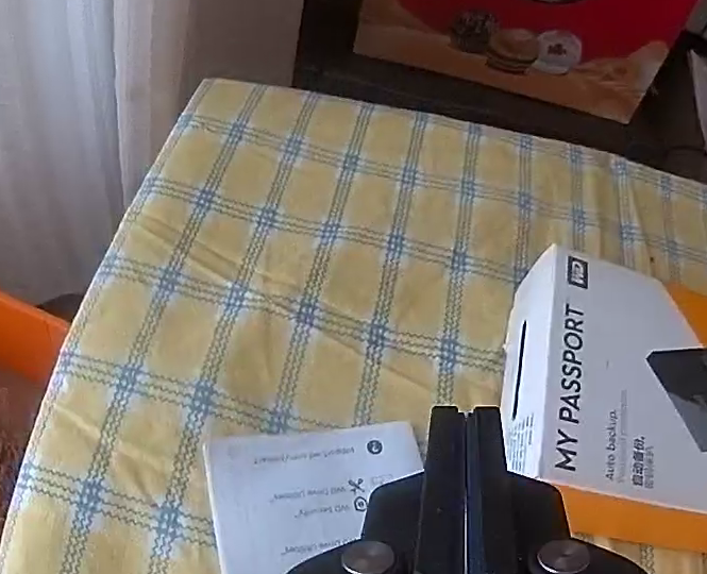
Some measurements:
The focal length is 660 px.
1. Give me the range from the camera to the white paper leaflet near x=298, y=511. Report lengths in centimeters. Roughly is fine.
Close to 22 centimeters.
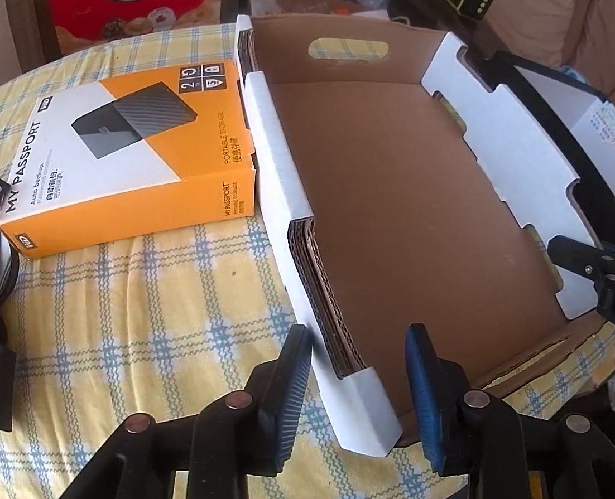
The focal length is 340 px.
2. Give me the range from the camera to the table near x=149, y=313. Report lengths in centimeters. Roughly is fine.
Close to 16 centimeters.
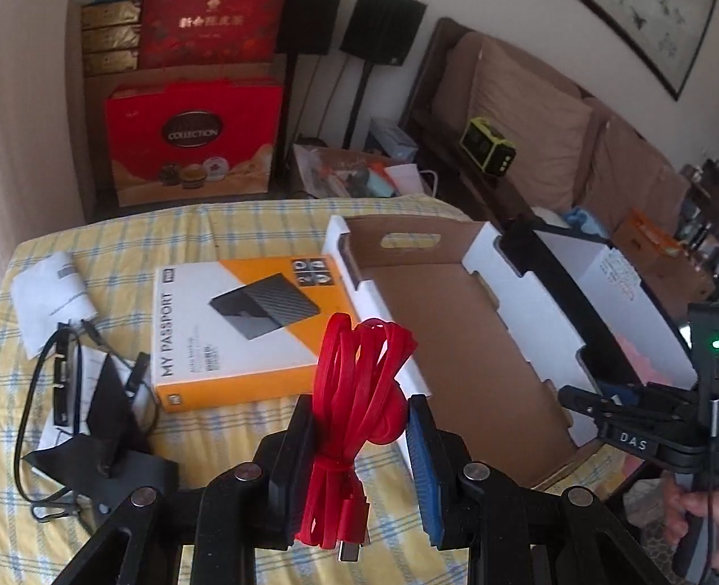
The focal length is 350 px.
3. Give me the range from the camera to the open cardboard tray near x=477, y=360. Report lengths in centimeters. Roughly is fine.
Close to 30 centimeters.
